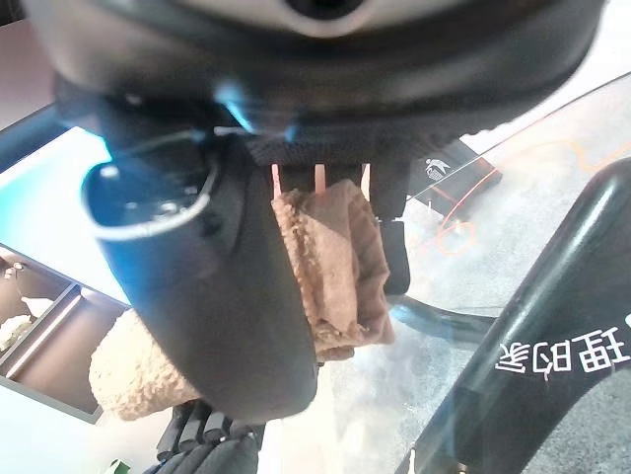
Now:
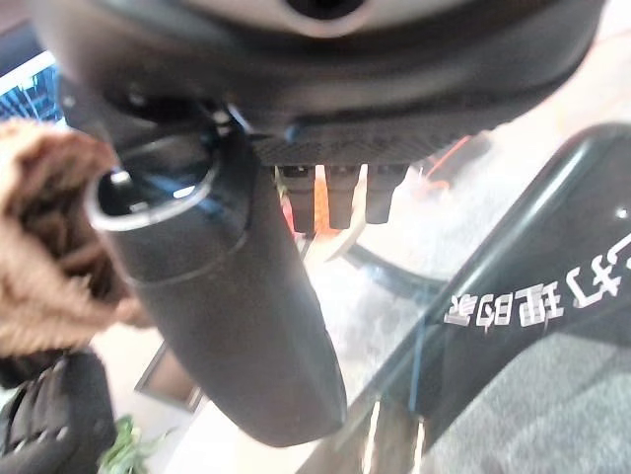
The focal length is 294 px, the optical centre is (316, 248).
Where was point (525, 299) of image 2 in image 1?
[583, 344]
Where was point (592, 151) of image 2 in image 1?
[623, 186]
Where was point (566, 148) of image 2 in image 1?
[593, 186]
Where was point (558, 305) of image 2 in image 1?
[622, 349]
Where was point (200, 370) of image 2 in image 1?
on the gripper
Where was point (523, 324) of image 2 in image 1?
[586, 369]
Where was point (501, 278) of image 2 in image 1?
[551, 321]
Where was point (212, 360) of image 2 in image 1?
on the gripper
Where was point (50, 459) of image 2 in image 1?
out of view
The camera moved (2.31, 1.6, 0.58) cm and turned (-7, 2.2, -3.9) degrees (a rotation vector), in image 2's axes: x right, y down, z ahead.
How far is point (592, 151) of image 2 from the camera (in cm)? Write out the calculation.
Match in image 1: (623, 186)
Lens distortion: small
Without the rotation = (623, 186) rotated by (7, -2.2, 3.9) degrees = (613, 171)
Disparity in x = 613 - 592 = 21 px
Pixels from centre = 613 - 316 = 297 px
Depth = (focal length · move right - pixels from centre · move ahead) / disparity = (294 · 2.31 - 297 · 0.58) / 21 = (679.14 - 172.26) / 21 = 506.88 / 21 = 24.1 cm
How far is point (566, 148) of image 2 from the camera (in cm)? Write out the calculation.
Match in image 1: (593, 186)
Lens distortion: small
Without the rotation = (593, 186) rotated by (7, -2.2, 3.9) degrees = (585, 169)
Disparity in y = 169 - 148 = 21 px
Pixels from centre = 169 - 248 = -79 px
Depth = (focal length · move down - pixels from centre · move ahead) / disparity = (294 · 1.6 - (-79) · 0.58) / 21 = (470.4 - (-45.82)) / 21 = 516.22 / 21 = 24.6 cm
